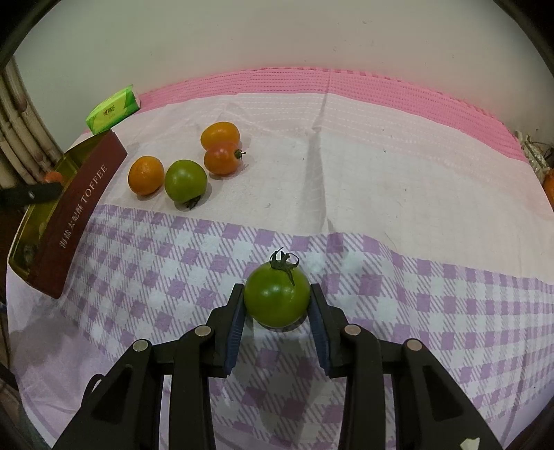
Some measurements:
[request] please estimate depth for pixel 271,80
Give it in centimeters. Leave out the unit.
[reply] 31.2
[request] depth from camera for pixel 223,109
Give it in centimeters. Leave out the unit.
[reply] 26.6
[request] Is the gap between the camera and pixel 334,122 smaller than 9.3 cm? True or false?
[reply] false
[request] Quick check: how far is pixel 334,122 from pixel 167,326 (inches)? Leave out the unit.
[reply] 10.2
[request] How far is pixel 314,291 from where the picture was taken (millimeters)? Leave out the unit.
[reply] 107
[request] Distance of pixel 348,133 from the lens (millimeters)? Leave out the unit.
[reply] 205
